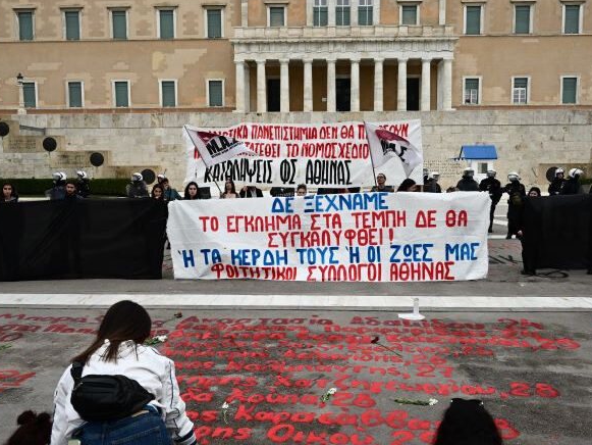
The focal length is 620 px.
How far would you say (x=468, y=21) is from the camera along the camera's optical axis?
44.7 m

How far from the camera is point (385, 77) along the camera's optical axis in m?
47.0

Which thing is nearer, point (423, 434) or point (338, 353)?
point (423, 434)

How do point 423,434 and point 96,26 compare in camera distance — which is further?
point 96,26

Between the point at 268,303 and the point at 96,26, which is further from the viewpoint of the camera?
the point at 96,26

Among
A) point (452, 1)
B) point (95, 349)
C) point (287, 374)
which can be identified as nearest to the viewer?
point (95, 349)

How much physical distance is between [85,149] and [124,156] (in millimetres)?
2203

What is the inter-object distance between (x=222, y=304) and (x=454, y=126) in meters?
26.0

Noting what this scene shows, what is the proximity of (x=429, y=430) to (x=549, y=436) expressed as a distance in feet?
2.86

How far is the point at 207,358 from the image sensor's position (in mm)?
6392

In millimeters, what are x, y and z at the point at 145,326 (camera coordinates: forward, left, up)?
(2865, 689, -476)

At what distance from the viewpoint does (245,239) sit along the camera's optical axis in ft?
35.3

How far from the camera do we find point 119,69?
1841 inches

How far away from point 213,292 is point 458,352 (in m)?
4.38

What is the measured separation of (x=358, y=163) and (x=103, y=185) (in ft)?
68.3

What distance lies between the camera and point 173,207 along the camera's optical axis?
1081cm

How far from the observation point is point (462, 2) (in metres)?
44.5

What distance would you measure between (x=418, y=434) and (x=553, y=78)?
45.0 metres

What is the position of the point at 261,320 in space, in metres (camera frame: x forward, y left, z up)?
(7.86, 0.43, -1.25)

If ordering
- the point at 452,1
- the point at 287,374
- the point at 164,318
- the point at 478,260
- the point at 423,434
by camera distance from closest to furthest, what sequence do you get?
the point at 423,434 < the point at 287,374 < the point at 164,318 < the point at 478,260 < the point at 452,1

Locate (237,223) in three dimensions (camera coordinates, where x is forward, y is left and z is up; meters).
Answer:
(10.79, 1.00, -0.01)

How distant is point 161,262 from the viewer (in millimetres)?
10768

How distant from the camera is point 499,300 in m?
8.72
